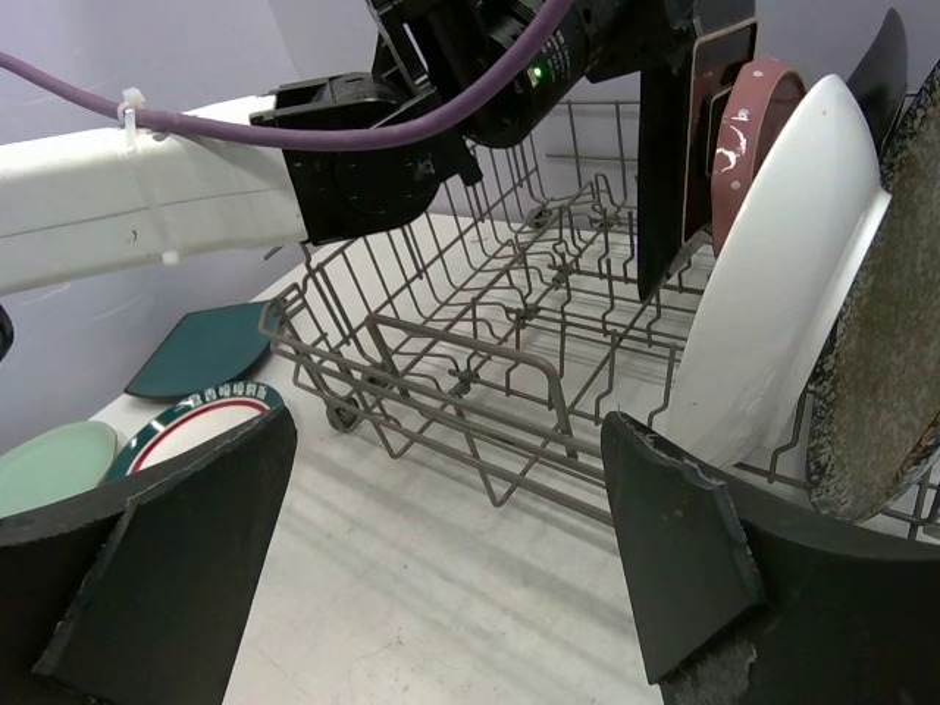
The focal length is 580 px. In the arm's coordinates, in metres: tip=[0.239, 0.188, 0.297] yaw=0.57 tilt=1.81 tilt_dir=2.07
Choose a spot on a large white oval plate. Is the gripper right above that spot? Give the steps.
Large white oval plate: at (817, 201)
Going straight down, the gripper lands: below the image
Error right in the image ≈ 0.125 m
Error up in the image ≈ 0.073 m
Image right, in the arm's axes = (cos(yaw), sin(yaw)) = (cos(0.57), sin(0.57)) = (0.842, 0.540)
Image up, in the arm's axes = (-sin(yaw), cos(yaw)) = (-0.540, 0.842)
Move = error right × image right + error up × image up = 0.125 × (0.842, 0.540) + 0.073 × (-0.540, 0.842) = (0.066, 0.129) m
Goal = tip + move = (0.239, 0.188) + (0.066, 0.129) = (0.305, 0.317) m
Distance to move = √(0.066² + 0.129²) = 0.145 m
Lined up (within 0.02 m)? 0.145 ≥ 0.02, so no
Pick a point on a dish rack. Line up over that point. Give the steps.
Dish rack: at (560, 348)
Going straight down, the gripper lands: below the image
Error right in the image ≈ 0.035 m
Error up in the image ≈ 0.364 m
Image right, in the arm's axes = (cos(yaw), sin(yaw)) = (cos(0.57), sin(0.57)) = (0.842, 0.540)
Image up, in the arm's axes = (-sin(yaw), cos(yaw)) = (-0.540, 0.842)
Move = error right × image right + error up × image up = 0.035 × (0.842, 0.540) + 0.364 × (-0.540, 0.842) = (-0.167, 0.325) m
Goal = tip + move = (0.239, 0.188) + (-0.167, 0.325) = (0.072, 0.513) m
Distance to move = √((-0.167)² + 0.325²) = 0.365 m
Already lined up (within 0.02 m)? 0.365 ≥ 0.02, so no
